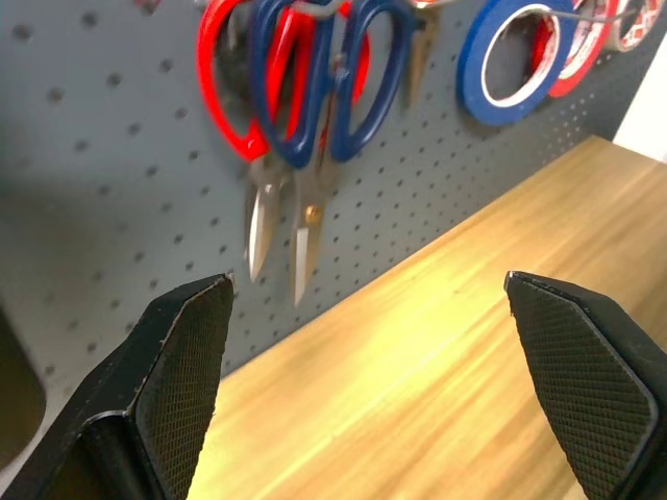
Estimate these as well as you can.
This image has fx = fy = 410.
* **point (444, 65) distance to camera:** 12.5in
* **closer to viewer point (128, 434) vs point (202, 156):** point (128, 434)
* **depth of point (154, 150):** 8.7in
